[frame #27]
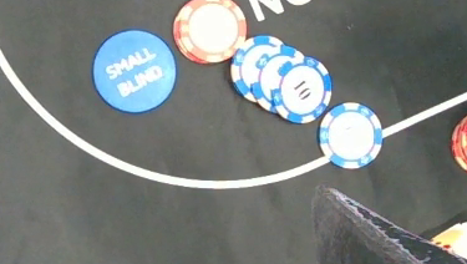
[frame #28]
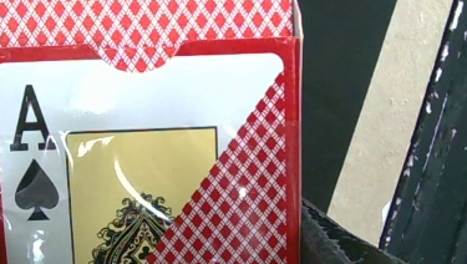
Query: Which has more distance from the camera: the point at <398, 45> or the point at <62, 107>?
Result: Of the pair the point at <62, 107> and the point at <398, 45>, the one farther out is the point at <398, 45>.
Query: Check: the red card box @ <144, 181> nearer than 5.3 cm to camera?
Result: No
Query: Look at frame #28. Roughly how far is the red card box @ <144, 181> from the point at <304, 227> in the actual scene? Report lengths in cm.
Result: The direct distance between the red card box @ <144, 181> and the point at <304, 227> works out to 3 cm.
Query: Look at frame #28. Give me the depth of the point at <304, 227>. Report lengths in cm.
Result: Along the camera's viewing axis, the point at <304, 227> is 11 cm out.
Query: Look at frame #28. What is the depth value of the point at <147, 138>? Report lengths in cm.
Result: Looking through the camera, the point at <147, 138> is about 11 cm away.
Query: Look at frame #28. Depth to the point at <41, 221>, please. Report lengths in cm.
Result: From where the picture was taken, the point at <41, 221> is about 11 cm away.
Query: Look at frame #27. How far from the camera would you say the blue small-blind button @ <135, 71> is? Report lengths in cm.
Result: The blue small-blind button @ <135, 71> is at a depth of 31 cm.
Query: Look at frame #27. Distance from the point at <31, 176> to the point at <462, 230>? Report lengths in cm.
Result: The direct distance between the point at <462, 230> and the point at <31, 176> works out to 26 cm.
